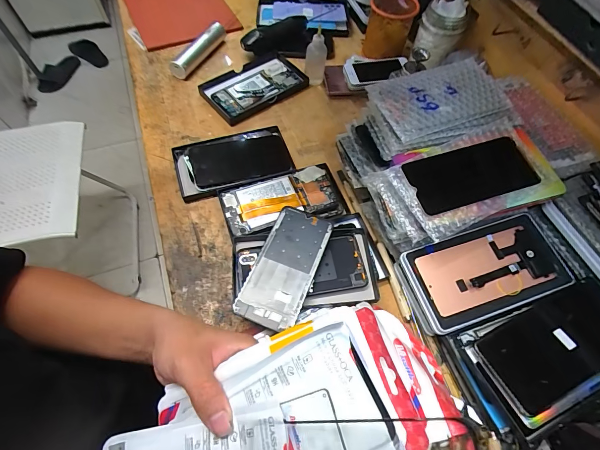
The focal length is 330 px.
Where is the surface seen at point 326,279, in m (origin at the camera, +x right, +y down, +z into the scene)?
(0.033, 0.069, 0.411)

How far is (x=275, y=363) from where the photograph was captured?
25.2 cm

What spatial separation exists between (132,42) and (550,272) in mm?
757

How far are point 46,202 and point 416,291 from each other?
2.663ft

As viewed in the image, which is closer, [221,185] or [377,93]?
[377,93]

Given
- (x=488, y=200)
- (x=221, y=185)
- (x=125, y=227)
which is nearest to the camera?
(x=488, y=200)

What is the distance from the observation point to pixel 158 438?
0.266 meters

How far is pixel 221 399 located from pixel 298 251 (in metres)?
0.193

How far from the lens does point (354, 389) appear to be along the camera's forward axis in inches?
8.75

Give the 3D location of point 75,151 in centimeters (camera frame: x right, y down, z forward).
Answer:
(-57.0, -18.7, 82.6)

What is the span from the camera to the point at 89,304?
0.343 metres

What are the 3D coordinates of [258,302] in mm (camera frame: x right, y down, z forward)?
(-48, 88, 372)

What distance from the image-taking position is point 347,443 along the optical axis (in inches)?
8.45

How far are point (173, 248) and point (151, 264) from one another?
769mm

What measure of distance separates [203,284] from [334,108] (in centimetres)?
37.9

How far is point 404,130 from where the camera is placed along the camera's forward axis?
1.229 ft

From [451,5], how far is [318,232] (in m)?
0.435

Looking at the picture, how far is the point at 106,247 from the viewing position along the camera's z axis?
3.706ft

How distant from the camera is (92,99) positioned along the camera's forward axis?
1323 mm

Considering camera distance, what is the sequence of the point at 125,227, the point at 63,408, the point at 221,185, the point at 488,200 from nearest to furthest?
the point at 63,408
the point at 488,200
the point at 221,185
the point at 125,227

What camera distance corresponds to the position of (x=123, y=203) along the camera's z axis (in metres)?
1.181

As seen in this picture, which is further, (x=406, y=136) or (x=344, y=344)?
(x=406, y=136)

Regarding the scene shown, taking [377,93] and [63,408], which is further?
[377,93]
